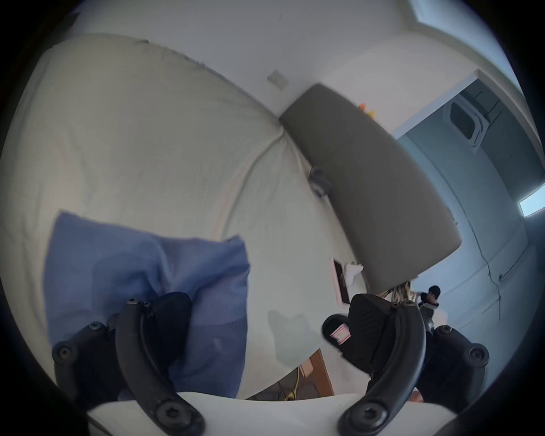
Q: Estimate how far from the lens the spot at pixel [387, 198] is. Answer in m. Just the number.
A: 0.608
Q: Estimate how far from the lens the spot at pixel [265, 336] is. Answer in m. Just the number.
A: 0.198
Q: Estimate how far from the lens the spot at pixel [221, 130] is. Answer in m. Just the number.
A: 0.411
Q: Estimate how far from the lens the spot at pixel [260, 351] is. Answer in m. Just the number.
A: 0.177
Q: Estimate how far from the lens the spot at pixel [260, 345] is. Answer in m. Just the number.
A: 0.184
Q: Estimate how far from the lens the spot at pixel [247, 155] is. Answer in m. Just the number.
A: 0.440
